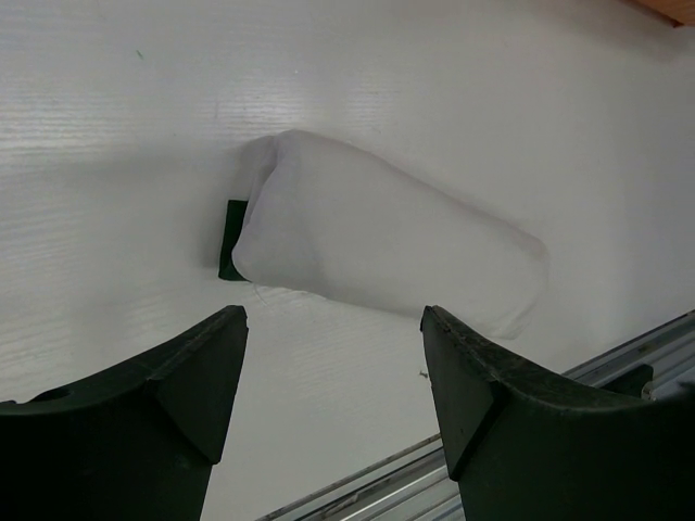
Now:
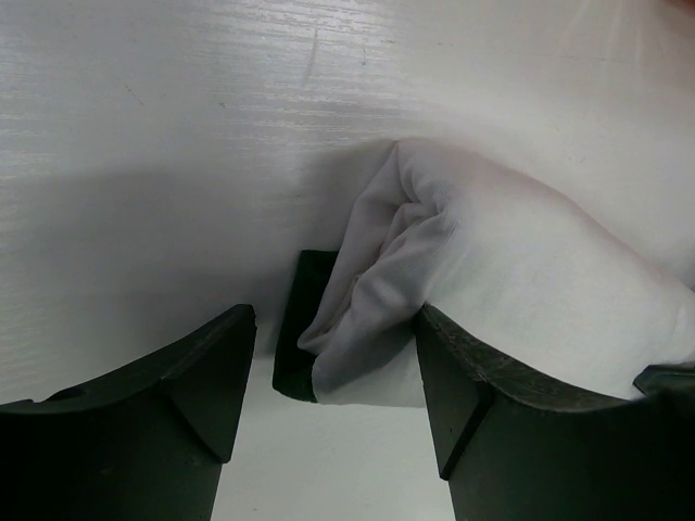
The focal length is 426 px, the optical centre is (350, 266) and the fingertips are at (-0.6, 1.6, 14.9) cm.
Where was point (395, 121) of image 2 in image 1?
[271, 127]
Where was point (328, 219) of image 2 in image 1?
[241, 182]
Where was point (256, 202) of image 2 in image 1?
[198, 175]
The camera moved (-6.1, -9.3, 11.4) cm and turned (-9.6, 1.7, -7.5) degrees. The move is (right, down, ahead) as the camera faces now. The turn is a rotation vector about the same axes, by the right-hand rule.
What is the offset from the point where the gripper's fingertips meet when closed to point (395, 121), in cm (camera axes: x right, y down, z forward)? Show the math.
In image 1: (271, 127)
Lens distortion: small
Without the rotation = (271, 127) rotated by (9.6, -1.7, 7.5) degrees = (277, 31)
Parallax in x = 277 - 395 = -118 px
Pixels from centre = 277 - 350 = -73 px
Depth = (focal length * move right - pixels from centre * move ahead) / parallax = (426 * (-6.1) - (-73) * 11.4) / (-118) = (-2598.6 - (-832.2)) / (-118) = -1766.4 / (-118) = 15.0 cm
Right of the camera = (x - centre x) * depth / focal length = (395 - 350) * 15.0 / 426 = 1.6 cm
Down from the camera = (y - centre y) * depth / focal length = (121 - 266) * 15.0 / 426 = -5.1 cm
Offset = (right, down, depth) - fingertips = (1.6, -5.1, 15.0) - (-0.6, 1.6, 14.9) = (2.2, -6.7, 0.1) cm
Between the fingers? no
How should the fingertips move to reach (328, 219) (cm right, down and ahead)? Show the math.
In image 1: (241, 182)
Lens distortion: small
Without the rotation = (241, 182) rotated by (9.6, -1.7, 7.5) degrees = (239, 88)
Parallax in y = 88 - 219 = -131 px
Pixels from centre = 88 - 266 = -178 px
Depth = (focal length * move down - pixels from centre * move ahead) / parallax = (426 * (-9.3) - (-178) * 11.4) / (-131) = (-3961.8 - (-2029.2)) / (-131) = -1932.6 / (-131) = 14.8 cm
Right of the camera = (x - centre x) * depth / focal length = (328 - 350) * 14.8 / 426 = -0.8 cm
Down from the camera = (y - centre y) * depth / focal length = (219 - 266) * 14.8 / 426 = -1.6 cm
Offset = (right, down, depth) - fingertips = (-0.8, -1.6, 14.8) - (-0.6, 1.6, 14.9) = (-0.2, -3.2, -0.1) cm
Between the fingers? no
